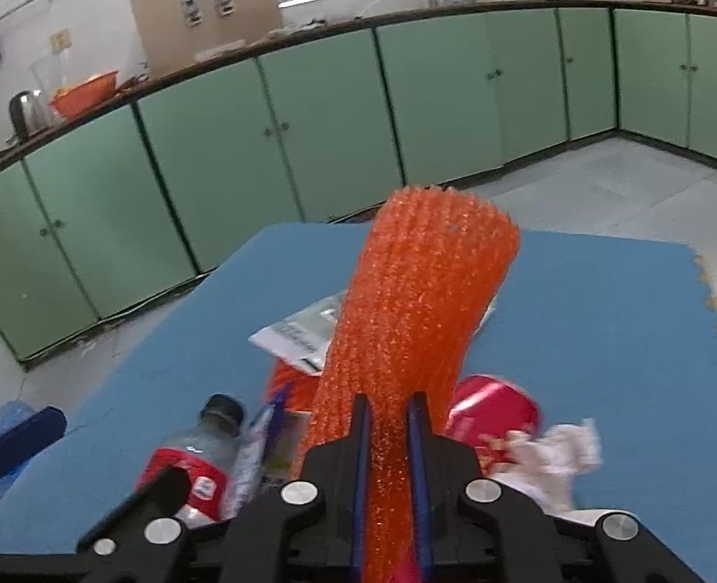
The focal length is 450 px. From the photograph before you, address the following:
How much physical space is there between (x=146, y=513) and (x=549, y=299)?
338mm

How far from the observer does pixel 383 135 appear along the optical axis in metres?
1.623

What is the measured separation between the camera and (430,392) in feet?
0.422

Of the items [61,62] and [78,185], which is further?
[61,62]

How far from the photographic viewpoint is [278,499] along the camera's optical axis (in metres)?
0.078

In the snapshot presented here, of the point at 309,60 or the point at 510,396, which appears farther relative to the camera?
the point at 309,60

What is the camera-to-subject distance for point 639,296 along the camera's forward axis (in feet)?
1.056

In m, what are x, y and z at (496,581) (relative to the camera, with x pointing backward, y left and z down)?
(-0.059, -0.022, 0.047)

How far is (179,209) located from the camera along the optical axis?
4.790 feet

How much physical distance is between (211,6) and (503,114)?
4.185ft

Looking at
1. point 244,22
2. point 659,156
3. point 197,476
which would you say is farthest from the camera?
point 659,156

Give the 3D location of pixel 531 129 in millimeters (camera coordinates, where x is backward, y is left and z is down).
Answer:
(-1831, -777, -743)

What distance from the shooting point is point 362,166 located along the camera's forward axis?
65.02 inches

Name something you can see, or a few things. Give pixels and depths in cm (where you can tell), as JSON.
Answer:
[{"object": "blue tablecloth", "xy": [606, 320], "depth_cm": 31.4}, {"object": "orange foam net sleeve", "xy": [414, 306]}, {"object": "crumpled white tissue", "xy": [555, 451], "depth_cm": 17.5}, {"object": "red drink can", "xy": [490, 415], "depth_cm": 22.5}]

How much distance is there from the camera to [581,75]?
1.814 m

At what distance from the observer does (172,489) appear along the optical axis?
13.9 cm

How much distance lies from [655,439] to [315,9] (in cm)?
211.8

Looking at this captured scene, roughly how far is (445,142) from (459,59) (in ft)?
1.145
